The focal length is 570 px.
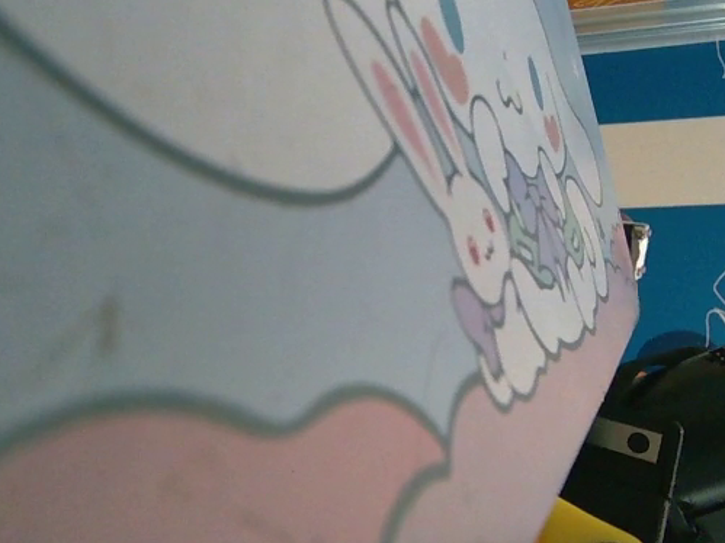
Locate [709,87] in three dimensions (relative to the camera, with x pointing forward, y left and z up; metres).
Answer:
(0.699, -0.433, 0.229)

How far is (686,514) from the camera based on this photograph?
0.718ft

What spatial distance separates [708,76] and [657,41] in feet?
0.250

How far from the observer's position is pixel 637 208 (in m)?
0.695

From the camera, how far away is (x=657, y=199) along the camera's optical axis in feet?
2.270

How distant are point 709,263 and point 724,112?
7.53 inches

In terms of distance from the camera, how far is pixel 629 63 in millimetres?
724

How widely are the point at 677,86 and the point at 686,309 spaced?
282 millimetres

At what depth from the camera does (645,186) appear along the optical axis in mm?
698

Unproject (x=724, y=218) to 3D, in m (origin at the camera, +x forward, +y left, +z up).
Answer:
(0.672, -0.433, 0.064)

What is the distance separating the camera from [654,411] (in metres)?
0.227

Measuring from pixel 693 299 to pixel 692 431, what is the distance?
0.520m

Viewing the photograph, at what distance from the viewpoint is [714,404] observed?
0.218 meters

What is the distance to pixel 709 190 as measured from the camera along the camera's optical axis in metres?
0.680

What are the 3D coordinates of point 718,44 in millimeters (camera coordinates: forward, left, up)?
(704, -447, 286)

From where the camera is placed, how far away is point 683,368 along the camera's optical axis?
0.755 ft
